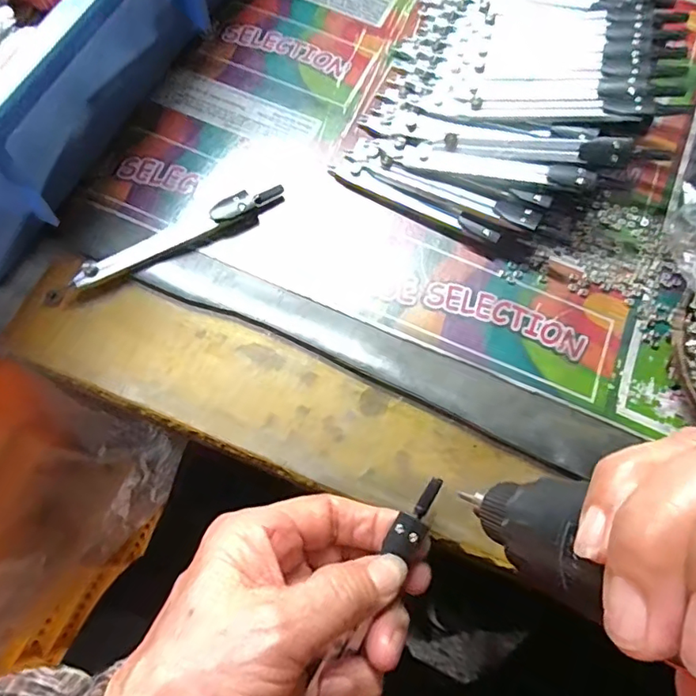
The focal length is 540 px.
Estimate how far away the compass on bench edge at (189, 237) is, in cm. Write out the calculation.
Opposite edges: (73, 288), (283, 190)
True size ≈ 11.7 cm
Size in pixels = √((283 - 73)² + (288 - 190)²) = 232 px
Depth = focal length · true size / size in pixels = 540 · 11.7 / 232 = 27.2 cm
